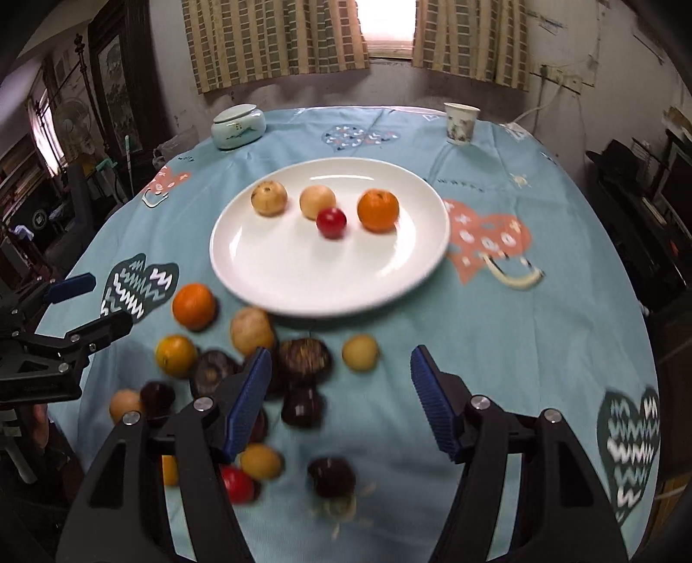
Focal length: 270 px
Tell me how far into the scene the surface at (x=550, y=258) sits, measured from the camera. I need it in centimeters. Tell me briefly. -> The surface at (x=550, y=258) sits about 24.1 centimetres away.
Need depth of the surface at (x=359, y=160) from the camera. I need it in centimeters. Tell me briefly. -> Somewhere near 34.4 centimetres.
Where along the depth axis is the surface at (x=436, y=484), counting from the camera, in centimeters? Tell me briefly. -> Estimated at 13.3 centimetres.
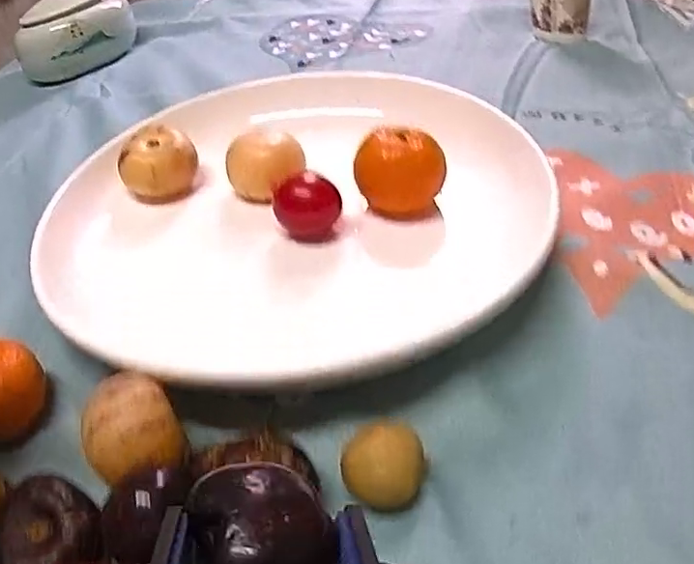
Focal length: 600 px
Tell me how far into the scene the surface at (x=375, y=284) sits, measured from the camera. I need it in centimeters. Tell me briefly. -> The surface at (x=375, y=284) sits about 26.1 centimetres away.
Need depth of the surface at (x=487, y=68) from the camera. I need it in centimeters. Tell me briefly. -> Somewhere near 45.8 centimetres.
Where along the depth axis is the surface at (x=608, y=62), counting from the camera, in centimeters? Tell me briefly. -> Estimated at 46.2 centimetres.
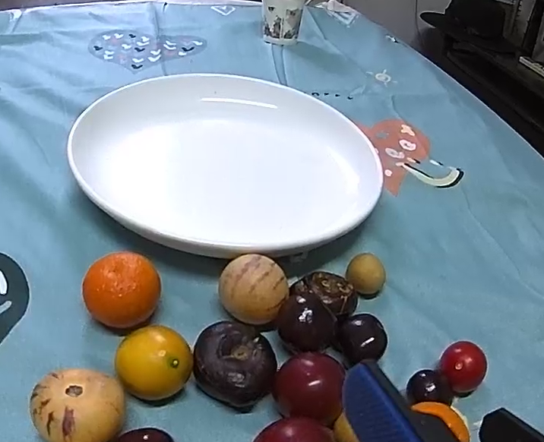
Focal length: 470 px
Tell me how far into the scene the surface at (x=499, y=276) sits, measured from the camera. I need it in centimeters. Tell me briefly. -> The surface at (x=499, y=276) sits about 35.4 centimetres away.
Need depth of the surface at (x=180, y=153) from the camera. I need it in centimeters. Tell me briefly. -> Somewhere near 39.8 centimetres.
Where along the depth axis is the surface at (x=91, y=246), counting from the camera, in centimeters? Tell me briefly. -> Estimated at 30.3 centimetres.
